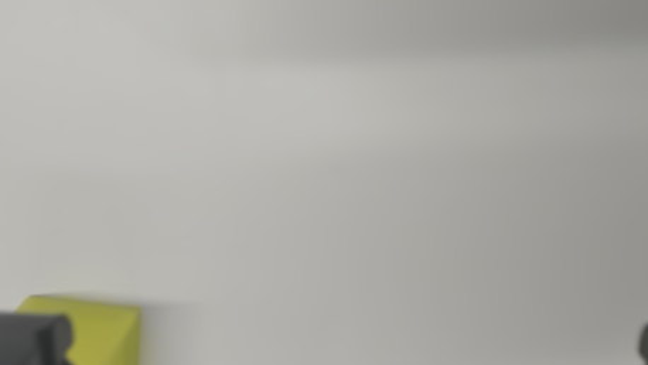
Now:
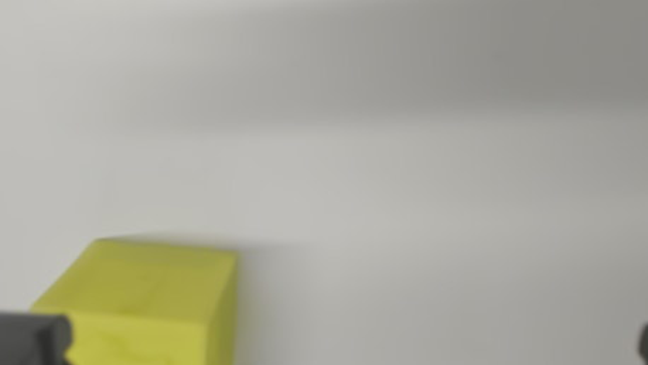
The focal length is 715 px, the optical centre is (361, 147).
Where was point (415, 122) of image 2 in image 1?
[276, 216]
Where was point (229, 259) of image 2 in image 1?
[133, 313]
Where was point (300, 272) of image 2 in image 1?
[189, 325]
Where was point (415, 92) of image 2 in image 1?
[275, 194]
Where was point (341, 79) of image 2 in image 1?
[219, 183]
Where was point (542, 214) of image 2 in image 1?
[374, 287]
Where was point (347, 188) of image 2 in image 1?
[225, 263]
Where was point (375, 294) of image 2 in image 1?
[248, 344]
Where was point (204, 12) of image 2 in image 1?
[114, 130]
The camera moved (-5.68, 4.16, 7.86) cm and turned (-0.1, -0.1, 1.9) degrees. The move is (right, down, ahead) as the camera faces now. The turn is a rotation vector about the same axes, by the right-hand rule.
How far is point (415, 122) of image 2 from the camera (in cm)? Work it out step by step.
Match in image 1: (276, 216)
Lens distortion: small
Corrected for the turn = (276, 216) rotated by (0.1, 0.1, -1.9) degrees = (280, 217)
Shift in x = 280 − 415 = -135 px
Pixels from centre = 280 − 361 = -81 px
Depth = (focal length × move right − pixels from centre × move ahead) ÷ shift = (715 × (-5.68) − (-81) × 7.86) ÷ (-135) = (-4061.2 − (-636.66)) ÷ (-135) = -3424.54 ÷ (-135) = 25.4 cm
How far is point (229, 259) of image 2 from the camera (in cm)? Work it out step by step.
Match in image 1: (133, 313)
Lens distortion: small
Corrected for the turn = (133, 313) rotated by (0.1, 0.1, -1.9) degrees = (140, 319)
Shift in x = 140 − 229 = -89 px
Pixels from centre = 140 − 361 = -221 px
Depth = (focal length × move right − pixels from centre × move ahead) ÷ shift = (715 × (-5.68) − (-221) × 7.86) ÷ (-89) = (-4061.2 − (-1737.06)) ÷ (-89) = -2324.14 ÷ (-89) = 26.1 cm
